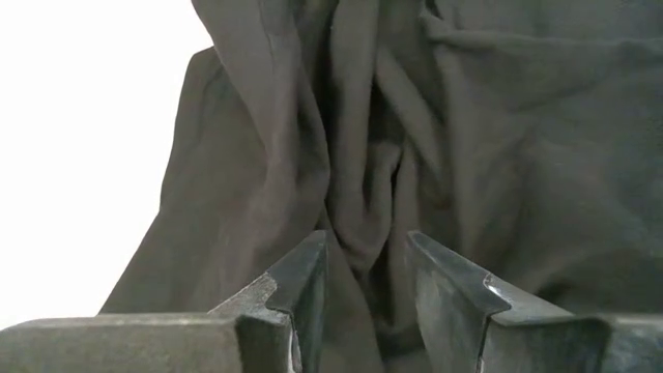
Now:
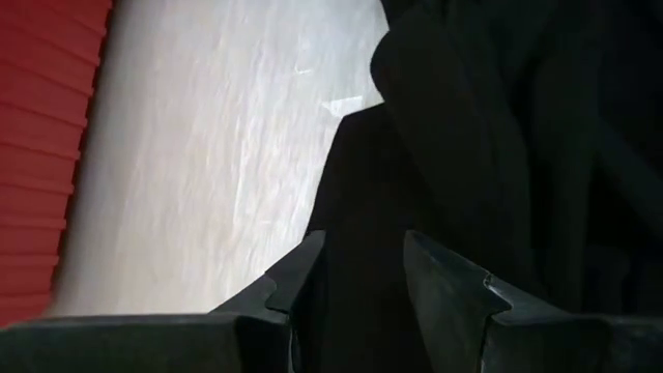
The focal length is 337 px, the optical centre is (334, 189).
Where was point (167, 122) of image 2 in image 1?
out of view
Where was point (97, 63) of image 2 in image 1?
out of view
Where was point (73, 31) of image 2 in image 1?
out of view
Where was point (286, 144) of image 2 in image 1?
[135, 81]
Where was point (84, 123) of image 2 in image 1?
out of view
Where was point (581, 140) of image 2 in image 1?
[363, 64]
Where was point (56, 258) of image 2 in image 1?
out of view
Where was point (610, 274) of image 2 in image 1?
[384, 166]
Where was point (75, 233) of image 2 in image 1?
out of view
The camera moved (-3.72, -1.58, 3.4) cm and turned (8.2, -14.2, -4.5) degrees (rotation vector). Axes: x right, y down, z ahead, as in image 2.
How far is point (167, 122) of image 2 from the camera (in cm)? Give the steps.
In image 1: out of view, so can't triangulate
Estimated depth ≈ 28.7 cm
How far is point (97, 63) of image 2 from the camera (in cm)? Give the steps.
In image 1: out of view, so can't triangulate
Estimated depth ≈ 33.1 cm
